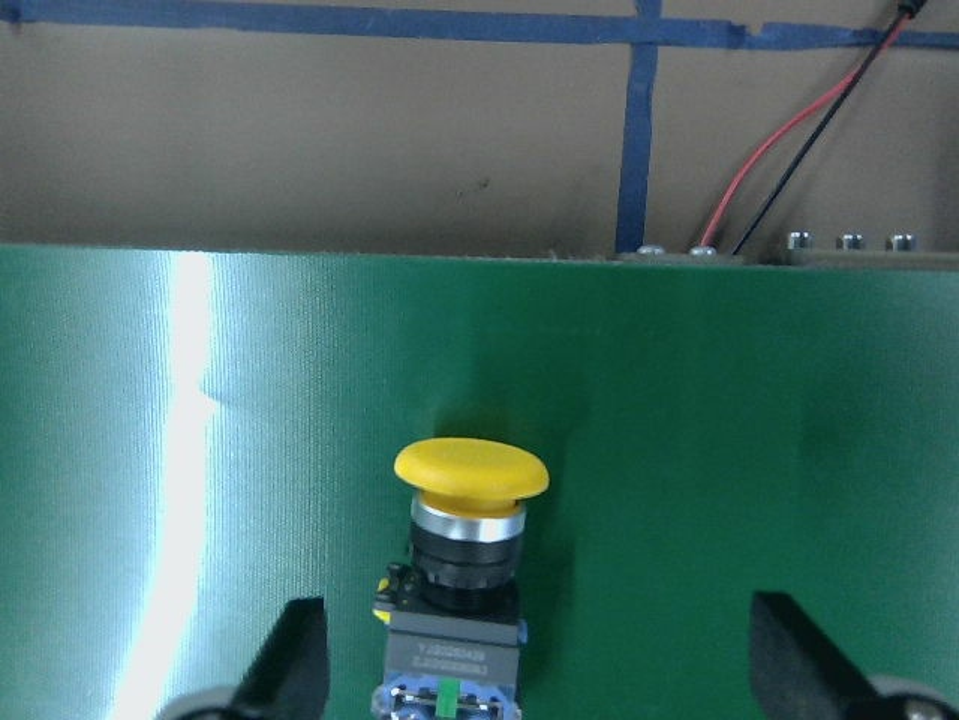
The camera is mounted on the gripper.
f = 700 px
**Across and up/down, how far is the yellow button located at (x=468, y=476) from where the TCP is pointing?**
Left 15 millimetres / up 27 millimetres

